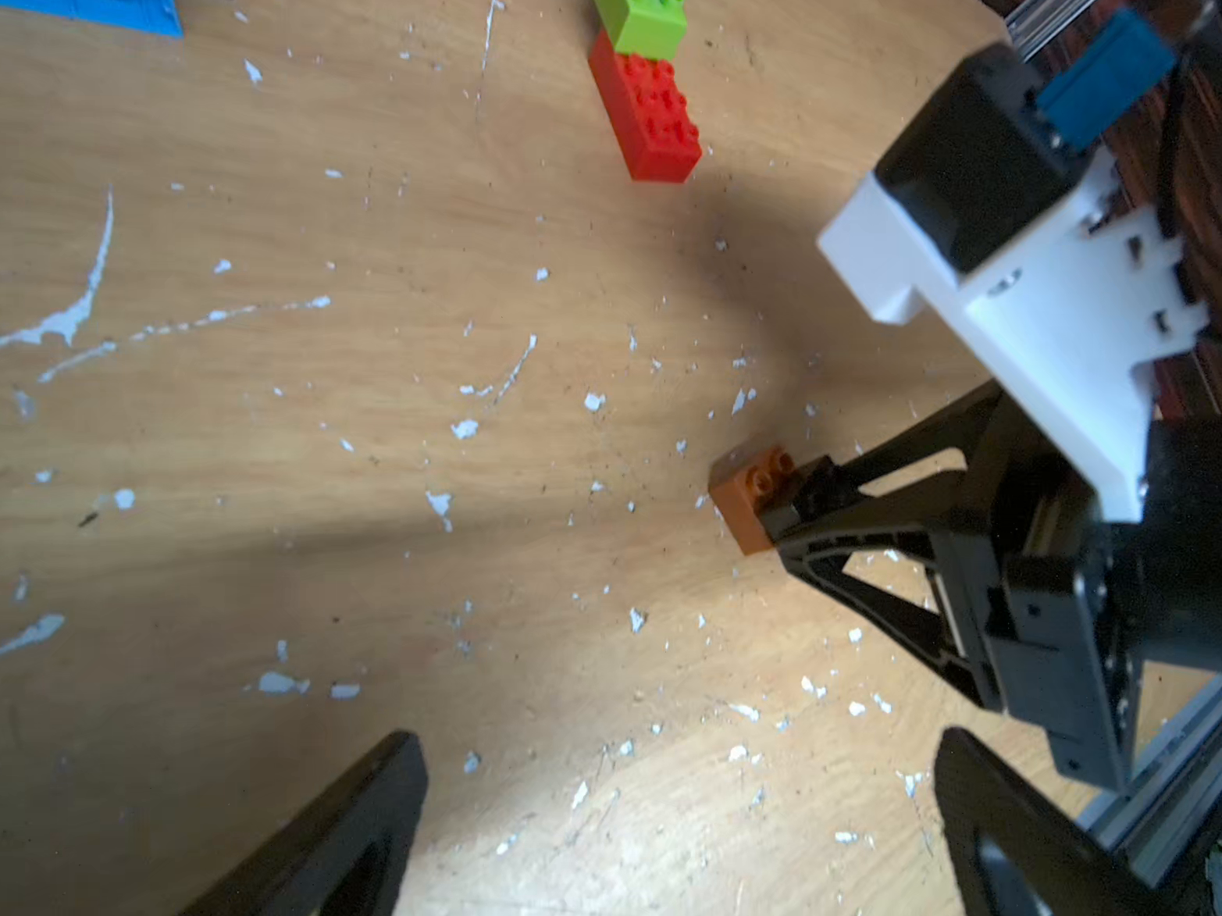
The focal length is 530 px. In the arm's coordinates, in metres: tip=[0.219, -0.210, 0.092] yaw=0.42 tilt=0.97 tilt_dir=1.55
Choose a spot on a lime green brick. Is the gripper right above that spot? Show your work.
Lime green brick: at (657, 33)
Spot straight below the gripper: (522, 722)
Offset right in the image ~ 0.024 m
Offset up in the image ~ 0.267 m
Image right, in the arm's axes = (cos(yaw), sin(yaw)) = (cos(0.42), sin(0.42)) = (0.913, 0.408)
Image up, in the arm's axes = (-sin(yaw), cos(yaw)) = (-0.408, 0.913)
Move = offset right * image right + offset up * image up = 0.024 * (0.913, 0.408) + 0.267 * (-0.408, 0.913) = (-0.087, 0.254) m
Goal = tip + move = (0.219, -0.210) + (-0.087, 0.254) = (0.132, 0.044) m
Distance to move = sqrt((-0.087)**2 + 0.254**2) = 0.268 m
Lined up (within 0.02 m)? 0.268 >= 0.02, so no
